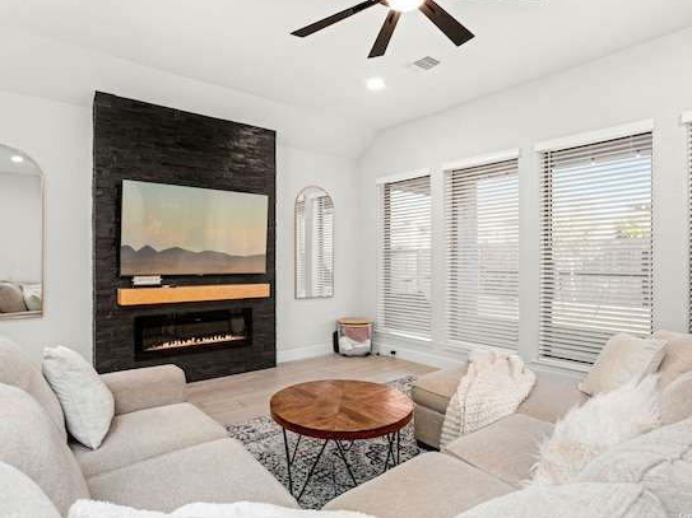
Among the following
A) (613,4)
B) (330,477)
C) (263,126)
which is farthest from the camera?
(263,126)

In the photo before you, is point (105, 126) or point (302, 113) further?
point (302, 113)

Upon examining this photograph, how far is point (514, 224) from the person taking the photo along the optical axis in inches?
165

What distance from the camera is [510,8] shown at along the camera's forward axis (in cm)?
281

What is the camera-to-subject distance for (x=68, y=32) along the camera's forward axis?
2.97 m

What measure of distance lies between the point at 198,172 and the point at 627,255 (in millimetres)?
4052

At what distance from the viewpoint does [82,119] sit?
3.73 m

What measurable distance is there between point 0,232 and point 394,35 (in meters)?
3.69

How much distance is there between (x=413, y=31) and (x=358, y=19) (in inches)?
18.0

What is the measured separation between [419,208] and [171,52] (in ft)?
10.4

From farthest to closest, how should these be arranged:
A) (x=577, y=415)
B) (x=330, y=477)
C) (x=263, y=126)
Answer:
1. (x=263, y=126)
2. (x=330, y=477)
3. (x=577, y=415)

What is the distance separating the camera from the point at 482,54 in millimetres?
3453

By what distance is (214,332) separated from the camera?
437cm

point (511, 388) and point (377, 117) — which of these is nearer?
point (511, 388)

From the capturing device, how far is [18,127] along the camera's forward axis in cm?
343

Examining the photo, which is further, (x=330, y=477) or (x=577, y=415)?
(x=330, y=477)

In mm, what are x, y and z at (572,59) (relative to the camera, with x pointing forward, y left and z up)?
(3559, -1939, 1720)

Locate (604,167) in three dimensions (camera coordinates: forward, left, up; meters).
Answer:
(3.61, -2.23, 0.80)

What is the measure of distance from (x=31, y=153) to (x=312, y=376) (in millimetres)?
3470

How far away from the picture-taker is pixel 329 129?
5.08 meters

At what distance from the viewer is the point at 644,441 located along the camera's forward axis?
0.81m

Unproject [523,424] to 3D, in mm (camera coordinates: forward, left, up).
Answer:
(2086, -887, -833)

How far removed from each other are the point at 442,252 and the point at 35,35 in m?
4.31
